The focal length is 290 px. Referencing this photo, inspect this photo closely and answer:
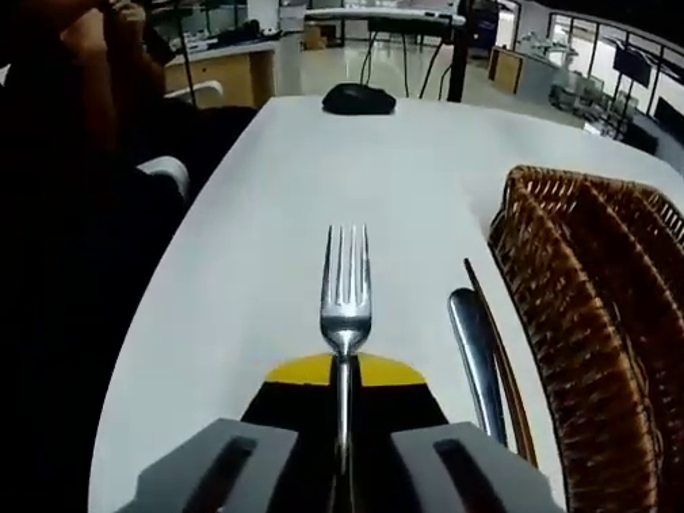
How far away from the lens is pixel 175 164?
1.383ft

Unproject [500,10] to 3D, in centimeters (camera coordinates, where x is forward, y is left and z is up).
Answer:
(351.8, -334.9, 496.2)

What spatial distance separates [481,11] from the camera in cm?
378.8

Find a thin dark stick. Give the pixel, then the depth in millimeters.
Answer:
(504, 366), 121 millimeters

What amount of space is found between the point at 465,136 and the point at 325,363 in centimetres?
32.1

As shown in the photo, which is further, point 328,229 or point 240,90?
point 240,90

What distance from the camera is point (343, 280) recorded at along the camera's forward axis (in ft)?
0.506

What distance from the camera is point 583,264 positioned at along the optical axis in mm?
156

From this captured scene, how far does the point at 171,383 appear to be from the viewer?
0.114 metres

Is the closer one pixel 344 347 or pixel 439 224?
pixel 344 347

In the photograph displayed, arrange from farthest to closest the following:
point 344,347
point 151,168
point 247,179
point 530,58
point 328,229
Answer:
point 530,58 > point 151,168 > point 247,179 > point 328,229 > point 344,347

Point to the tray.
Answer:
(595, 332)

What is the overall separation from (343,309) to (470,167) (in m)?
0.203

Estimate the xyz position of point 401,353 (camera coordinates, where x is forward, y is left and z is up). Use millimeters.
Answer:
(131, -29, -48)

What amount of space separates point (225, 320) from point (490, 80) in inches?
245.79

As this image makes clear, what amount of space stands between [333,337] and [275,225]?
95 millimetres

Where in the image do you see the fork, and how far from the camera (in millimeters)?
[344, 306], 143 millimeters

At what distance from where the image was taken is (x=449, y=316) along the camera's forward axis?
14.5cm

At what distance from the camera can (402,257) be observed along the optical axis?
0.174 meters

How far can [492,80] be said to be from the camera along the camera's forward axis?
422.9cm
